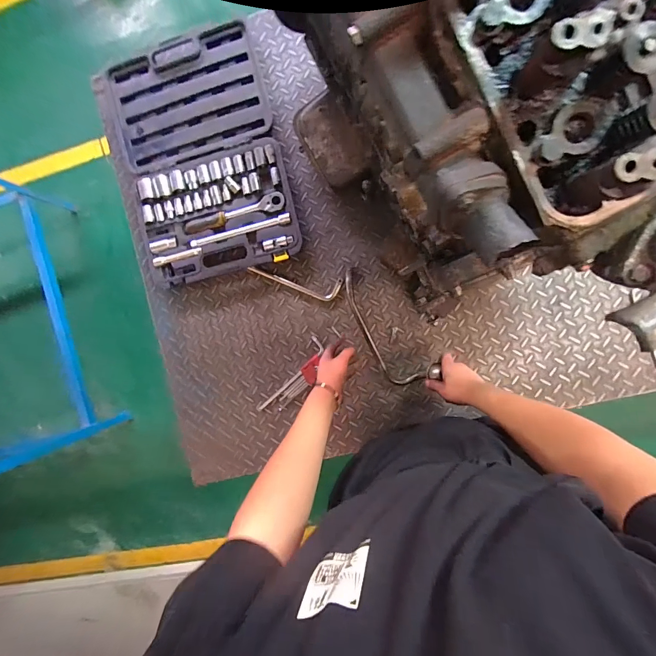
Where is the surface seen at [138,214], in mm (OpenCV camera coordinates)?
(-454, -273, 817)

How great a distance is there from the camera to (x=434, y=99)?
29.6cm

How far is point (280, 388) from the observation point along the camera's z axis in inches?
32.74

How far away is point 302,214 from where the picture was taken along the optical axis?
824 mm

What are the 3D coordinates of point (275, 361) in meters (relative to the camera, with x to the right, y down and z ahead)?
(-0.129, 0.083, 0.833)

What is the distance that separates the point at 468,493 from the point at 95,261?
5.924 feet

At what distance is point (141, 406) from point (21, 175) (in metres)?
1.228

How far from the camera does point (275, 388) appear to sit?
83.3 centimetres

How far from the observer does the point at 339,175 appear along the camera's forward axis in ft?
2.416

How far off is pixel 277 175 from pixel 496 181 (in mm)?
606

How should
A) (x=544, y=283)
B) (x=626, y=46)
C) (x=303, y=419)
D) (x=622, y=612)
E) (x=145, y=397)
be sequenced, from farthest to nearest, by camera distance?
1. (x=145, y=397)
2. (x=544, y=283)
3. (x=303, y=419)
4. (x=626, y=46)
5. (x=622, y=612)

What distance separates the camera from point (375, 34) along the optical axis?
0.284 metres

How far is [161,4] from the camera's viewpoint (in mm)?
1729

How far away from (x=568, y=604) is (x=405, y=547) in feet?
0.314

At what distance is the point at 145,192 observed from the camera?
2.665 feet

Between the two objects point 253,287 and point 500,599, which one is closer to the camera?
point 500,599

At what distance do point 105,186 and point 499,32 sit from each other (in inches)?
71.81

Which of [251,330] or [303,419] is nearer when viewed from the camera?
[303,419]

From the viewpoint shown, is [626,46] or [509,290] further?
[509,290]

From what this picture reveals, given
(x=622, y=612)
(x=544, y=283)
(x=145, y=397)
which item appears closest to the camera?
(x=622, y=612)

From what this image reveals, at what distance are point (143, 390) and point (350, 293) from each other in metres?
1.442

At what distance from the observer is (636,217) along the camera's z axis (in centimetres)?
28.5

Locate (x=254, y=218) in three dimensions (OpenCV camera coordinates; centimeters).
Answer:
(-17.0, -25.4, 78.8)
